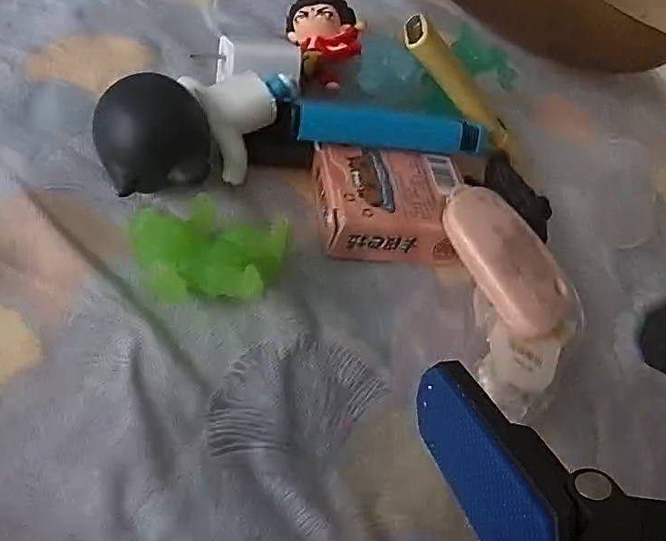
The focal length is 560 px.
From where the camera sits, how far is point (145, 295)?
157mm

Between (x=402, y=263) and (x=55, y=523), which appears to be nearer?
(x=55, y=523)

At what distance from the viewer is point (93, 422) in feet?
0.430

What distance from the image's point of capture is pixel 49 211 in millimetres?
162

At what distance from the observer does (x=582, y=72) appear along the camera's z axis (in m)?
0.358

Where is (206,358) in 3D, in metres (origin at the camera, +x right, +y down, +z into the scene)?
(-0.034, 0.025, 0.153)

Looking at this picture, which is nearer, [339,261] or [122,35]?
[339,261]

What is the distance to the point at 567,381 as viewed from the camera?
0.192 metres

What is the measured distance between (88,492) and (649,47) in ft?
1.138

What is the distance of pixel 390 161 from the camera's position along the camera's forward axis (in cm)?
19.9

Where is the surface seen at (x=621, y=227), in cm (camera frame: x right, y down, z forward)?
(14.9, -1.7, 25.9)

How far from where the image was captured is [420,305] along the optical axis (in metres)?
0.190

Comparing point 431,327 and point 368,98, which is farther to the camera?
point 368,98

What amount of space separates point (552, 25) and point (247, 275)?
0.240 m

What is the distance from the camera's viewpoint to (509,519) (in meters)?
0.081

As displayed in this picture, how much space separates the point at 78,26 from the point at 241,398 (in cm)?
18.9

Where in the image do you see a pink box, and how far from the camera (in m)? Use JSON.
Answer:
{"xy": [379, 206], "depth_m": 0.184}

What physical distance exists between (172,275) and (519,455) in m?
0.105
